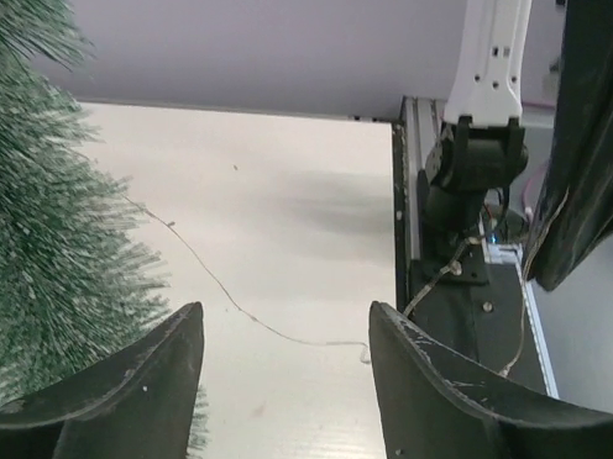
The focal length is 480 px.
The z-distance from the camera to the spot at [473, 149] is 48.5cm.
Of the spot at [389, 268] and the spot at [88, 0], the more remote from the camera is the spot at [88, 0].
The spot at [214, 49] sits 81.1cm from the camera.
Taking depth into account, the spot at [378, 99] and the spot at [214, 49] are 28.7cm apart.
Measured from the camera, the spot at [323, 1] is 74.2cm away.
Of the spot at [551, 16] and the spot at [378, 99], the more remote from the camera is the spot at [378, 99].
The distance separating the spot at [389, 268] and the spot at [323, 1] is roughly 43.6cm.
